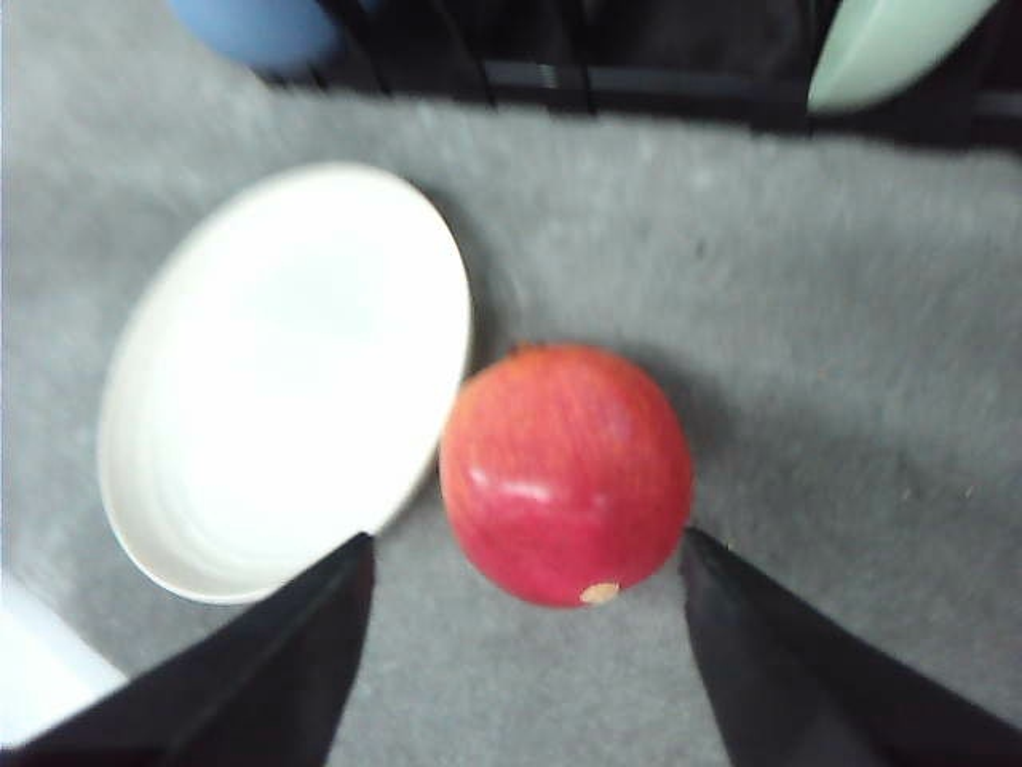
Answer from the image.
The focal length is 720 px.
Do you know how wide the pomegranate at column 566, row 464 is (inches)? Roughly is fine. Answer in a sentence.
Edge to edge, the pomegranate at column 566, row 464 spans 3 in.
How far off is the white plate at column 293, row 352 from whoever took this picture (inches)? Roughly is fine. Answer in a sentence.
The distance between the lens and the white plate at column 293, row 352 is 14 in.
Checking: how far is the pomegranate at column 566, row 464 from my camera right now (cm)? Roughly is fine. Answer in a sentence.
From where the picture was taken, the pomegranate at column 566, row 464 is about 19 cm away.
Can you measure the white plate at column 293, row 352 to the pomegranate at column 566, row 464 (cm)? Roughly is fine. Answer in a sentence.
Measured point to point, the white plate at column 293, row 352 and the pomegranate at column 566, row 464 are 20 cm apart.
